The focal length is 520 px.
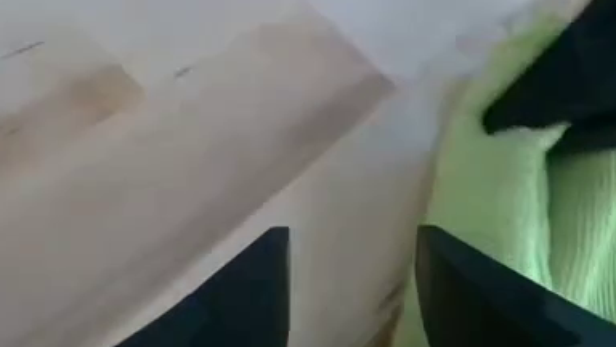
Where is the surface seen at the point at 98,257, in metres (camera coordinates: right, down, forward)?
(-0.047, 0.019, 0.117)

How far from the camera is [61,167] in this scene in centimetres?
12.3

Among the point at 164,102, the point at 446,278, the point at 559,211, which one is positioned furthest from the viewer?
the point at 559,211

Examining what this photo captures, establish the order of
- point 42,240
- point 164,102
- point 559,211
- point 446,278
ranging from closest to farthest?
point 446,278, point 42,240, point 164,102, point 559,211

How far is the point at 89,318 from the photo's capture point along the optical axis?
110 millimetres

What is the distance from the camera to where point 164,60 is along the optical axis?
0.485ft

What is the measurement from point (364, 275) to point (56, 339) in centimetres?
7.4

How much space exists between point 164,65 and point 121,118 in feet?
0.072

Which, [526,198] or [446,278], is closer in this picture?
[446,278]

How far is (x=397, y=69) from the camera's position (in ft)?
0.591

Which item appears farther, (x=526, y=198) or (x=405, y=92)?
(x=405, y=92)

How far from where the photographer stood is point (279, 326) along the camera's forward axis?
0.085m

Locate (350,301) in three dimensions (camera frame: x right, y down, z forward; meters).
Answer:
(0.011, 0.032, 0.134)

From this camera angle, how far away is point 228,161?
0.140m

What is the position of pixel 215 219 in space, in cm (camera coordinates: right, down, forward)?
(-2.3, 1.1, 13.1)

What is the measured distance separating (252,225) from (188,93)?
42 mm

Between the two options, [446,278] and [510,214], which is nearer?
[446,278]

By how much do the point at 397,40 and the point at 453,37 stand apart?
2.8 centimetres

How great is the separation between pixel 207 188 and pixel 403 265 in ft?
0.187

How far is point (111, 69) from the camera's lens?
140 millimetres

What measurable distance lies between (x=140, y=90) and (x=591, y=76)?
0.126 meters

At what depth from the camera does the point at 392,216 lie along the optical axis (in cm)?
15.1

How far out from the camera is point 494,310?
0.235 ft
